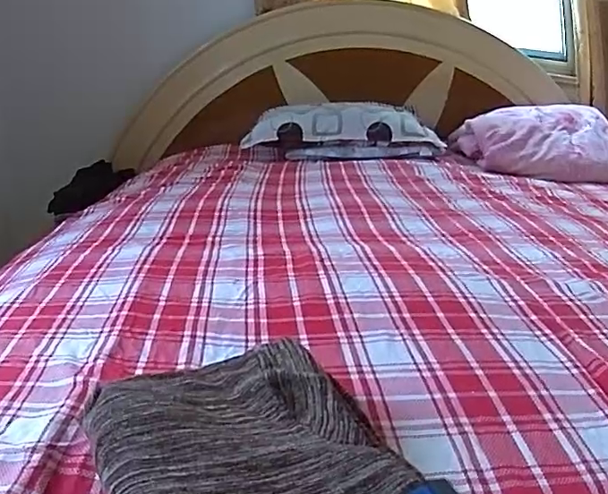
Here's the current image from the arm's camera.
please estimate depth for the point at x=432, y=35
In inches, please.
Approx. 74 in
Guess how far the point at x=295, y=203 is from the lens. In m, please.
Approx. 1.18 m
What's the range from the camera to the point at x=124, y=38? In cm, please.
Approx. 196 cm
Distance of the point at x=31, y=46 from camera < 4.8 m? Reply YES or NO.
YES
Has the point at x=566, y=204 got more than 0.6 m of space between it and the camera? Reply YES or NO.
YES
